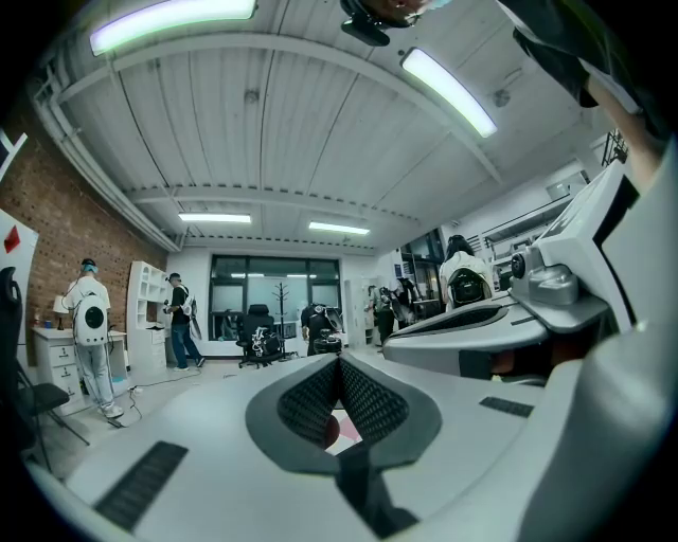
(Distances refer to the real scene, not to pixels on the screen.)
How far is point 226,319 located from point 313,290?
2.330m

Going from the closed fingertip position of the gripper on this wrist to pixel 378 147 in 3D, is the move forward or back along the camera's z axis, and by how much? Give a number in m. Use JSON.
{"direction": "forward", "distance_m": 1.563}

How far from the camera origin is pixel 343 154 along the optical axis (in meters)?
1.775

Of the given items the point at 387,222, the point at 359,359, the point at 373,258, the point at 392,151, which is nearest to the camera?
the point at 359,359

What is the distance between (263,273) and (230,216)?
203.9cm

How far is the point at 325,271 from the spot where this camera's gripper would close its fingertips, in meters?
4.516

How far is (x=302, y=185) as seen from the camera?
228.2 centimetres

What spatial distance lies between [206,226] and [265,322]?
255.5 cm

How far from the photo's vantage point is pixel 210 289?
3.342m

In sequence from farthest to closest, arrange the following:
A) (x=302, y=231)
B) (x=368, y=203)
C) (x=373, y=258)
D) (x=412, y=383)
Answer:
(x=373, y=258), (x=302, y=231), (x=368, y=203), (x=412, y=383)

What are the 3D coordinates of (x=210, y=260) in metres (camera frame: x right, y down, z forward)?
(-3.216, -0.329, 3.448)

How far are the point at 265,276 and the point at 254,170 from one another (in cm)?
271.3

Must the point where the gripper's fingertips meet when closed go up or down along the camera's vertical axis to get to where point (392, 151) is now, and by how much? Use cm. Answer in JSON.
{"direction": "up", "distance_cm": 163.7}

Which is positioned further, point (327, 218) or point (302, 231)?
point (302, 231)

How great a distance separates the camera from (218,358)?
2.938 m

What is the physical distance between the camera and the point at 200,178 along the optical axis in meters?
1.730

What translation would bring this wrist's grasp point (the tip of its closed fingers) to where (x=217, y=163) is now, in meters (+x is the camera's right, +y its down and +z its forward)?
(-1.599, -1.527, 1.480)

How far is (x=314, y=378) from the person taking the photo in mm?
79

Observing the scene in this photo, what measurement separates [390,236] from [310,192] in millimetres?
2480

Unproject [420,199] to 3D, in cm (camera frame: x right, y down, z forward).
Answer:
(155.3, -139.9, 266.2)

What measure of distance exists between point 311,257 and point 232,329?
111.07 inches

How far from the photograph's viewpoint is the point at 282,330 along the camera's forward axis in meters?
3.445

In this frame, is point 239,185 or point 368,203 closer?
point 239,185

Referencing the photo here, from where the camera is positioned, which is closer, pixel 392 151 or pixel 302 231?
pixel 392 151

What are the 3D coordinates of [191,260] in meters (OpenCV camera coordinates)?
(-3.644, -0.324, 3.189)

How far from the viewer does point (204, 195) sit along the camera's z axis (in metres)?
1.883

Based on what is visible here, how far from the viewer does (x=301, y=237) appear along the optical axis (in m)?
3.969
